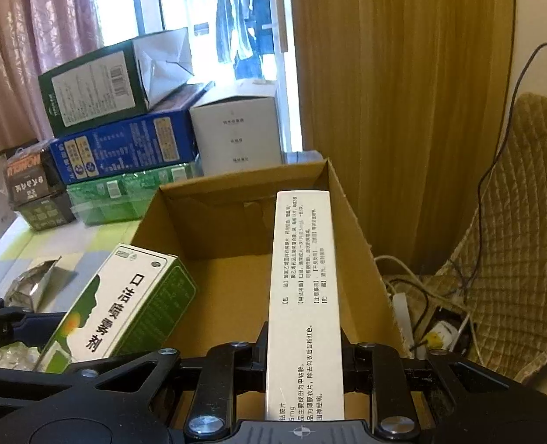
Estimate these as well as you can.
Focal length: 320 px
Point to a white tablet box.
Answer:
(304, 300)
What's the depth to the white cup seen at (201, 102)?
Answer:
white cup not visible
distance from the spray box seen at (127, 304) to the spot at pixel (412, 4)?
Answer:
roughly 68.1 cm
